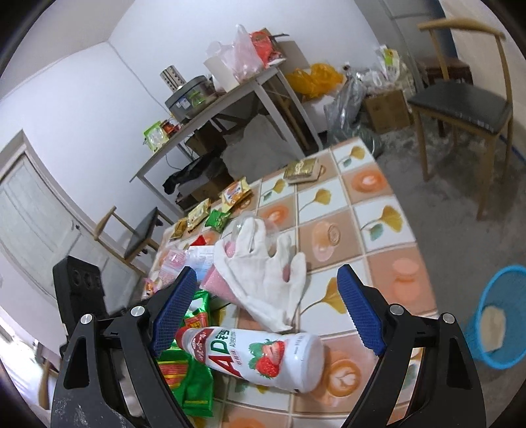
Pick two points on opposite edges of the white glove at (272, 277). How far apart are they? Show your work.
Actual span ~ 12.8 cm
Edges: (238, 235), (296, 308)
Span in the image = sqrt((296 - 238)**2 + (308 - 235)**2) = 93 px
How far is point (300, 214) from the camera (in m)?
0.36
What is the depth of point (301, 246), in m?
0.31
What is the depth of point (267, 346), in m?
0.16
